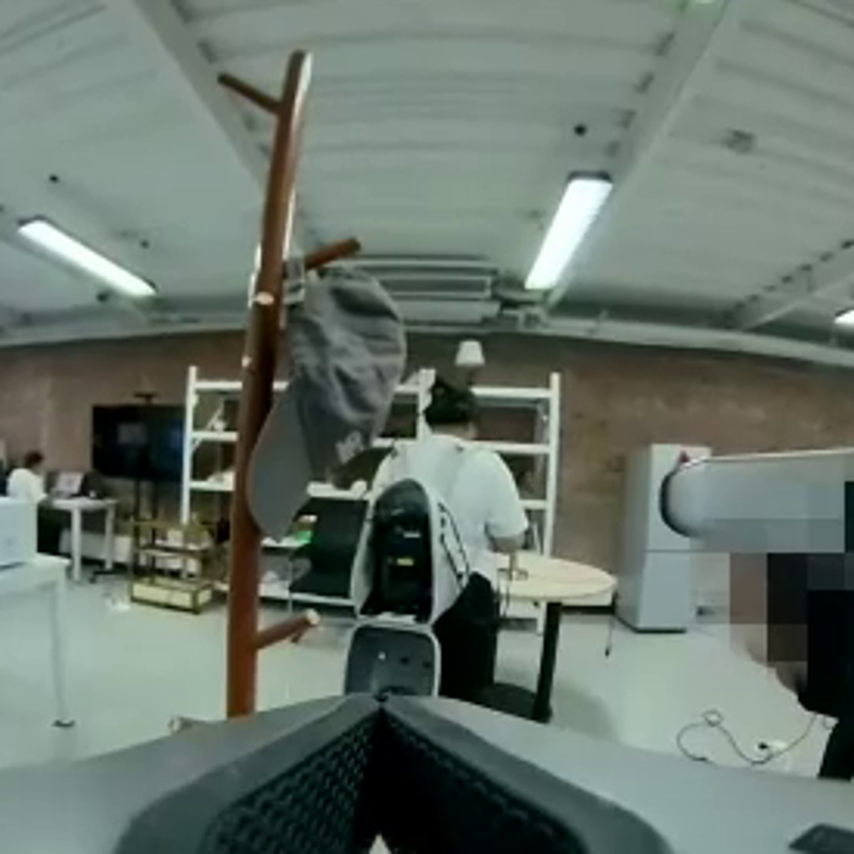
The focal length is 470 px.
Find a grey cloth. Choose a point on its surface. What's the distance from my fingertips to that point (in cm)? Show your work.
Where the fingertips would meet: at (403, 686), depth: about 11.0 cm
Grey cloth: at (343, 340), depth: about 40.5 cm
Forward = object depth - fingertip depth = 40.5 - 11.0 = 29.5 cm
Right of the fingertips: about -3.3 cm
Down from the fingertips: about -16.9 cm
Straight-line distance = sqrt(forward^2 + right^2 + down^2) = sqrt(29.5^2 + (-3.3)^2 + (-16.9)^2) = 34.2 cm
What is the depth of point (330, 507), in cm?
349.8
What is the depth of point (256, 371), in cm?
43.9
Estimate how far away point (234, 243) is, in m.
3.159
